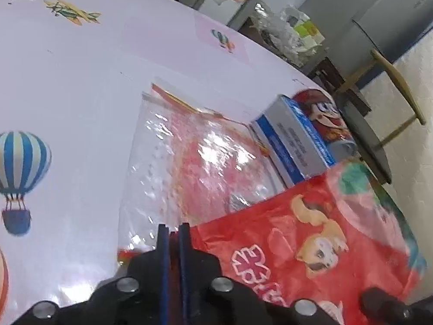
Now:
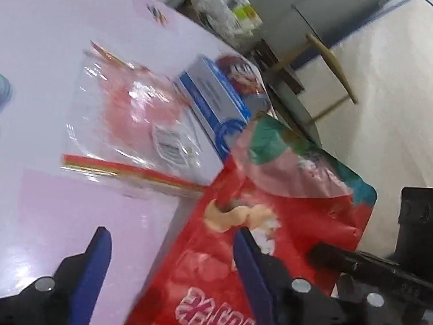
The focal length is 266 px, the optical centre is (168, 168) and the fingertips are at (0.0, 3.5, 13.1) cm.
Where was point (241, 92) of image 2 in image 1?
[326, 137]
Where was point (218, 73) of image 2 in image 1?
[301, 116]
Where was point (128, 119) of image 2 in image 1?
[200, 188]
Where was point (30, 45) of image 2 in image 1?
[75, 92]
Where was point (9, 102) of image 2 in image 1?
[47, 176]
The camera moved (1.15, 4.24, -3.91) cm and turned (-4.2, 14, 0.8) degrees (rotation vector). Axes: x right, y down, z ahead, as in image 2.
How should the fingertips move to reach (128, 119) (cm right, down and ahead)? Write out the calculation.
In image 1: (200, 188)
Lens distortion: small
Without the rotation = (200, 188) rotated by (4.2, -14, -0.8) degrees = (135, 168)
Parallax in y = 168 - 119 = 49 px
Pixels from centre = 168 - 168 = 0 px
Depth = (focal length · move down - pixels from centre · move ahead) / parallax = (266 · 4.24 - 0 · (-3.91)) / 49 = (1127.84 - 0) / 49 = 1127.84 / 49 = 23.0 cm
Right of the camera = (x - centre x) · depth / focal length = (128 - 168) · 23.0 / 266 = -3.5 cm
Down from the camera = (y - centre y) · depth / focal length = (119 - 168) · 23.0 / 266 = -4.2 cm
From the fingertips = (right, down, depth) - fingertips = (-3.5, -4.2, 23.0) - (0.0, 3.5, 13.1) = (-3.5, -7.7, 9.9) cm
Between the fingers? no
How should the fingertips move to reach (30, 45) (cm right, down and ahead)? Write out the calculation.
In image 1: (75, 92)
Lens distortion: too large to triangulate
Estimated depth ≈ 19.2 cm
Right of the camera ≈ -12.1 cm
Down from the camera ≈ -10.8 cm
From the fingertips = (right, down, depth) - fingertips = (-12.1, -10.8, 19.2) - (0.0, 3.5, 13.1) = (-12.1, -14.3, 6.1) cm
Between the fingers? no
